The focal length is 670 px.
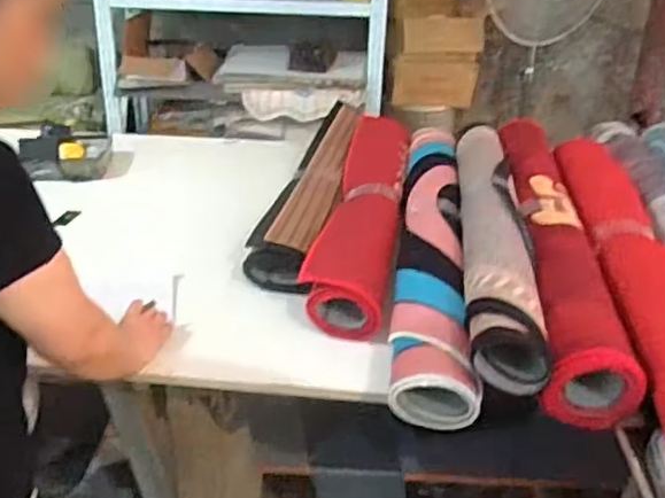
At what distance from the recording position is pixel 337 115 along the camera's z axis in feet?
6.566

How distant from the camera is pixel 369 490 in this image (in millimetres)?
1688

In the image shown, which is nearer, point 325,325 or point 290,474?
point 325,325

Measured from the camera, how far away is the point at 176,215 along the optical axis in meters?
1.694

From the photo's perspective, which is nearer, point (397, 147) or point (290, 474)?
point (290, 474)

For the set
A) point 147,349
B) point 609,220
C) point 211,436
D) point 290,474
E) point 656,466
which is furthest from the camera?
point 290,474

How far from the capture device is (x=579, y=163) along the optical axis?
174.7cm

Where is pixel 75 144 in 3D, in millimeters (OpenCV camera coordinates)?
(-686, -280, 1759)

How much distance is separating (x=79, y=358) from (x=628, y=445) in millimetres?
753

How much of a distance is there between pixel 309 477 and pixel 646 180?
113.9cm

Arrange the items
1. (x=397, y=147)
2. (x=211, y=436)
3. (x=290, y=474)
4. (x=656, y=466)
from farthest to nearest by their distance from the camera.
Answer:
1. (x=397, y=147)
2. (x=290, y=474)
3. (x=211, y=436)
4. (x=656, y=466)

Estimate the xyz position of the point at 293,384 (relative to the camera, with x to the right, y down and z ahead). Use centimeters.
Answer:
(-6.4, 22.3, 110.3)

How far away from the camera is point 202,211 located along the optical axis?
171.0 centimetres

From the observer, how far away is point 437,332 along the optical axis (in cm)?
104.4

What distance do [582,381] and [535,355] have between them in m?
0.110

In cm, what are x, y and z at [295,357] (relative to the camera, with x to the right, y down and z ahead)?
(-6.4, 18.7, 116.3)

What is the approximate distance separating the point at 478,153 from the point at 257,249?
2.235 ft

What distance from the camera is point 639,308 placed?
1.104 m

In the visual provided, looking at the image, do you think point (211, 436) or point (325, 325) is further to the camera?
point (211, 436)

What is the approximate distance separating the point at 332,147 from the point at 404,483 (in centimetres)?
88.1

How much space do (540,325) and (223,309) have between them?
22.37 inches

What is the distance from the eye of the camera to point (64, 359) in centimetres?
77.3

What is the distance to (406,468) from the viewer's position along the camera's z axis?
5.589ft
